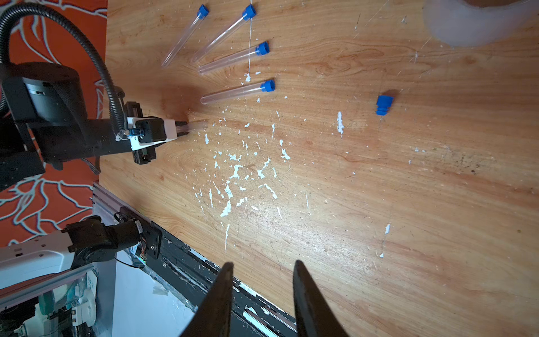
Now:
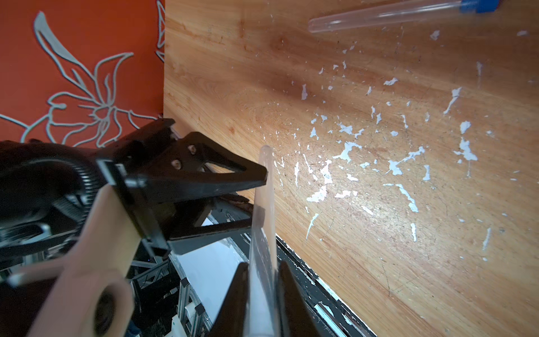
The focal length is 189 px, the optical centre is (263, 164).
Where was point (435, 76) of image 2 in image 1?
[263, 119]
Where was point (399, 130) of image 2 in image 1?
[257, 151]
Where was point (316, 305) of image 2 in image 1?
[243, 312]
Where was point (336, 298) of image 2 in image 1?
[254, 295]
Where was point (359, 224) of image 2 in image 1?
[253, 220]
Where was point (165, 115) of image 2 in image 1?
[101, 181]
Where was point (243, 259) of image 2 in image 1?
[181, 300]
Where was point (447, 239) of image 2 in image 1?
[293, 209]
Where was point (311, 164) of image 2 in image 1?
[218, 187]
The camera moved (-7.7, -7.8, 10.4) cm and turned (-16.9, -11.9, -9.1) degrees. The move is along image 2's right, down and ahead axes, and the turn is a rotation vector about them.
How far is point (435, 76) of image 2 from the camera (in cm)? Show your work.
In image 1: (263, 119)
Lens distortion: small, but non-square pixels can throw off triangulation
Estimated depth ≈ 17.3 cm
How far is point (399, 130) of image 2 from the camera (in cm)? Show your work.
In image 1: (257, 151)
Lens distortion: small
Corrected for the turn = (257, 151) rotated by (16.9, 11.9, 9.1) degrees = (305, 94)
Shift in x = 305 - 399 = -94 px
Pixels from centre = 305 - 263 = 42 px
Depth = (focal length * move right - pixels from centre * move ahead) / shift = (189 * (-7.7) - 42 * 10.4) / (-94) = (-1455.3 - 436.8) / (-94) = -1892.1 / (-94) = 20.1 cm
